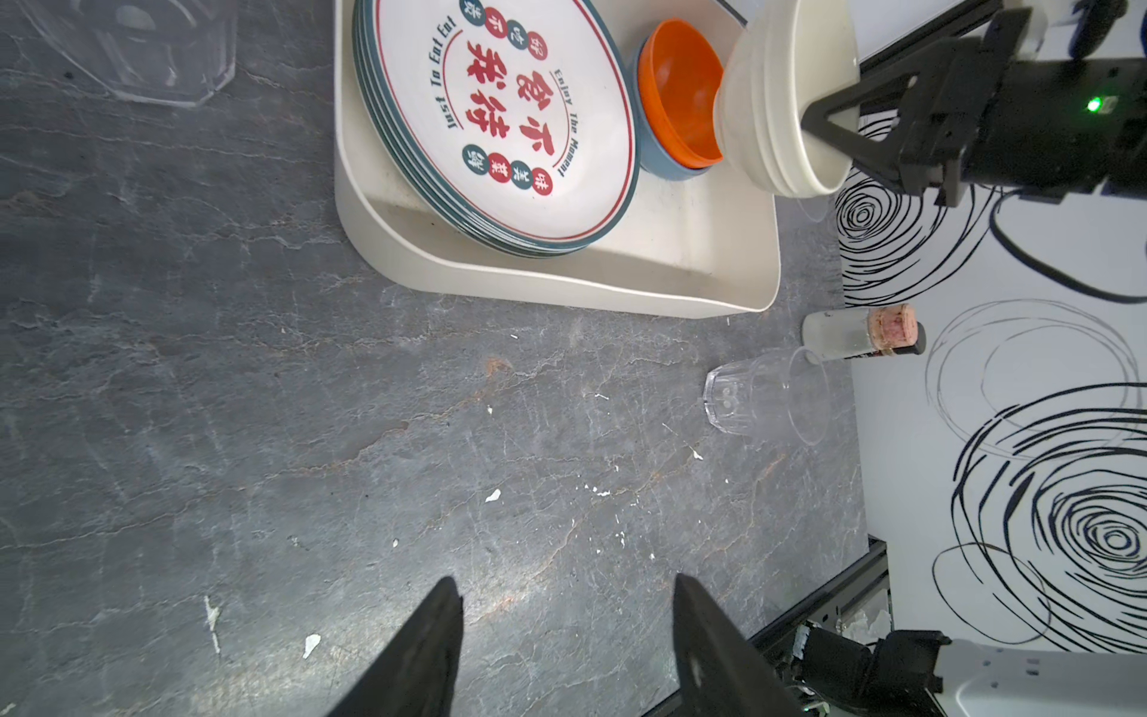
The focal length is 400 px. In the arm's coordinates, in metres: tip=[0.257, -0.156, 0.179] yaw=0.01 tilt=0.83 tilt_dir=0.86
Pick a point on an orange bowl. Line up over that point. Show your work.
Orange bowl: at (678, 66)
Where the gripper would land: (388, 492)
Offset right in the picture ≈ 0.214 m
Offset up in the picture ≈ 0.331 m
Picture right, in the arm's axes = (cos(yaw), sin(yaw)) = (cos(0.01), sin(0.01)) = (1.000, 0.010)
Picture up, in the arm's axes = (-sin(yaw), cos(yaw)) = (-0.010, 1.000)
Move = offset right × picture right + offset up × picture up = 0.214 × (1.000, 0.010) + 0.331 × (-0.010, 1.000) = (0.211, 0.333) m
Target = tip + move = (0.257, -0.156) + (0.211, 0.333) = (0.468, 0.177) m
Length of the move = √(0.211² + 0.333²) = 0.394 m
Lined up before the move (within 0.02 m)? 0.394 ≥ 0.02, so no
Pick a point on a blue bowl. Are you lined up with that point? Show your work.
Blue bowl: at (655, 158)
Where the gripper would land: (388, 492)
Offset right in the picture ≈ 0.191 m
Offset up in the picture ≈ 0.245 m
Picture right, in the arm's axes = (cos(yaw), sin(yaw)) = (cos(0.01), sin(0.01)) = (1.000, 0.010)
Picture up, in the arm's axes = (-sin(yaw), cos(yaw)) = (-0.010, 1.000)
Move = offset right × picture right + offset up × picture up = 0.191 × (1.000, 0.010) + 0.245 × (-0.010, 1.000) = (0.189, 0.247) m
Target = tip + move = (0.257, -0.156) + (0.189, 0.247) = (0.446, 0.091) m
Length of the move = √(0.189² + 0.247²) = 0.311 m
Lined up (within 0.02 m)? 0.311 ≥ 0.02, so no
